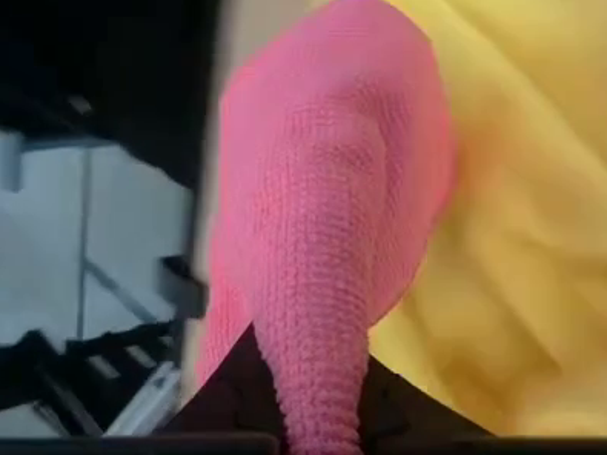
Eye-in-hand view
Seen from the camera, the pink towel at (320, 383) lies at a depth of 0.071 meters.
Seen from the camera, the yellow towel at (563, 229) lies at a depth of 0.161 meters.
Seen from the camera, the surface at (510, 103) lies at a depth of 0.173 meters.
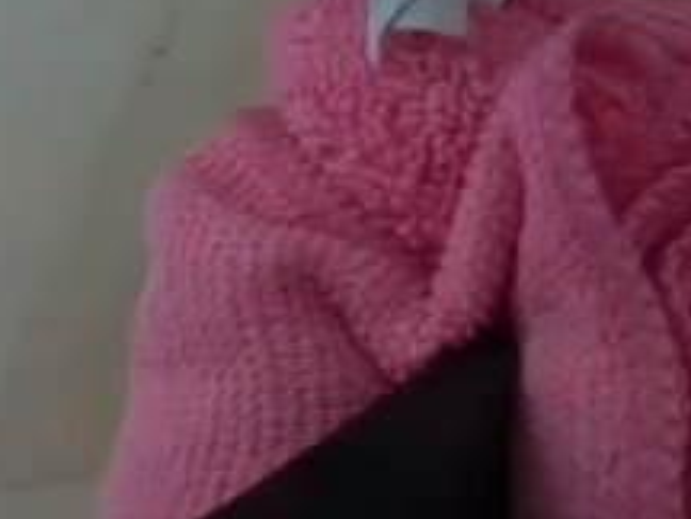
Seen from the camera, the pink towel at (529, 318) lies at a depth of 0.092 meters.
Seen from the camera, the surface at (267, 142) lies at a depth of 0.121 meters.
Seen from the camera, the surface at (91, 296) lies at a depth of 0.166 meters.
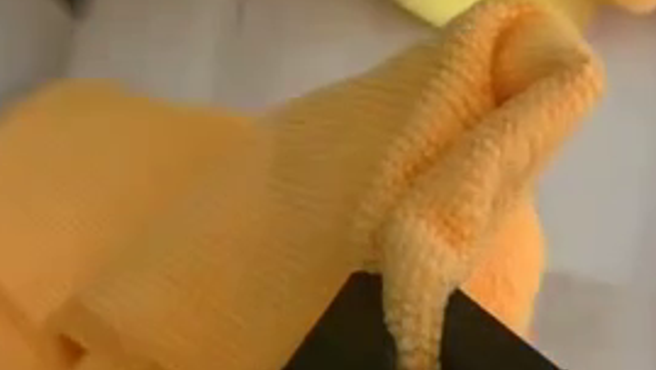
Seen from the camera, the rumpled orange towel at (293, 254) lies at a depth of 0.123 meters.
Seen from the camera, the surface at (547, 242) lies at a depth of 0.307 meters.
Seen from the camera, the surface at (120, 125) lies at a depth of 0.205 meters.
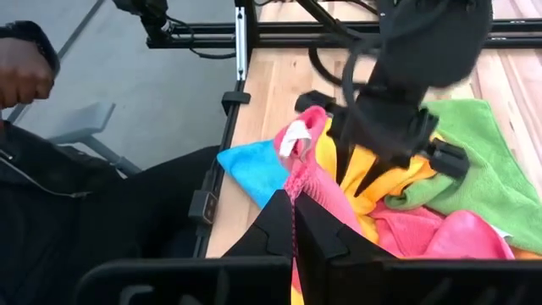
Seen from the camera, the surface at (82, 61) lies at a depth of 2.101 meters.
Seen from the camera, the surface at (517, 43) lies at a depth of 0.590 meters.
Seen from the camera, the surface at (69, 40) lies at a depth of 2.264 meters.
